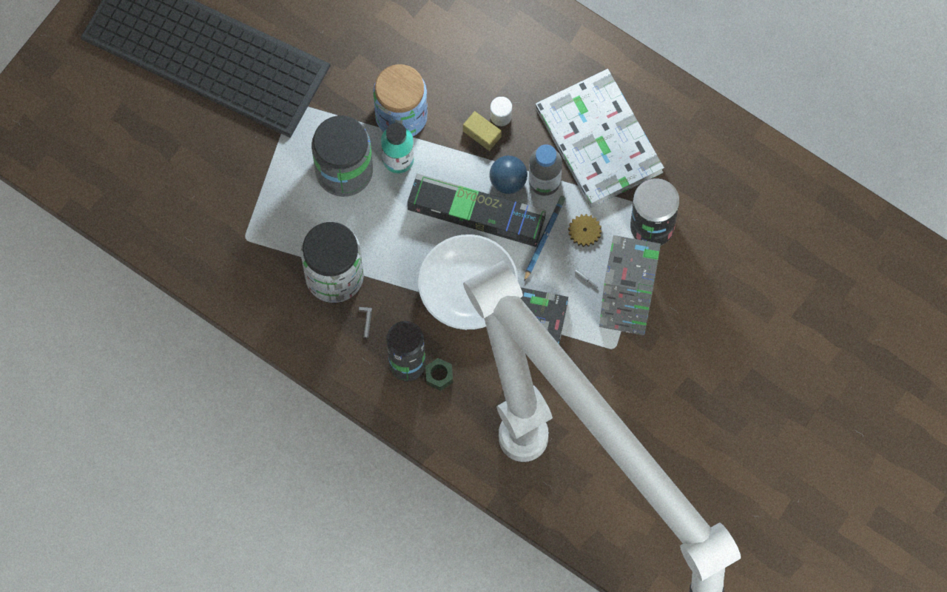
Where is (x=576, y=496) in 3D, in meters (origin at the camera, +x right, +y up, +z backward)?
(0.149, -0.290, -4.334)

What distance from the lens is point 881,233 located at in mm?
4455

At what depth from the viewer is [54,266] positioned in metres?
5.205

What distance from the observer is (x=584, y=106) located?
4497 mm

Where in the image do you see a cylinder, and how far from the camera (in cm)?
(501,111), 447.4 cm

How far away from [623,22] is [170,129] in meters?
1.123

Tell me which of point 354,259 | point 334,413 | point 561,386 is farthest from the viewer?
point 334,413

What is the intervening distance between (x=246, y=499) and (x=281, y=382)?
8.37 inches

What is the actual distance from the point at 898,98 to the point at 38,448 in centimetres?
161.7

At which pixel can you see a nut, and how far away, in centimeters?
(434, 366), 437.9 centimeters

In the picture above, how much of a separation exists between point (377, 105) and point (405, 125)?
0.057 metres

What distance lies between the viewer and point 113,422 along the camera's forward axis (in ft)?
16.793

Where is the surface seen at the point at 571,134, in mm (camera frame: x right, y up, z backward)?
(146, 241, -4483)

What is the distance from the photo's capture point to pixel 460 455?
14.285 ft

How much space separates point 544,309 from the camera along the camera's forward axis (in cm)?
439.1

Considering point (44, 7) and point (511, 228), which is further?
point (44, 7)

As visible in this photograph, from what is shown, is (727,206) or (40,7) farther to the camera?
(40,7)

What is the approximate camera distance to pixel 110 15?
4.551 metres

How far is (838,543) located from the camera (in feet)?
14.144
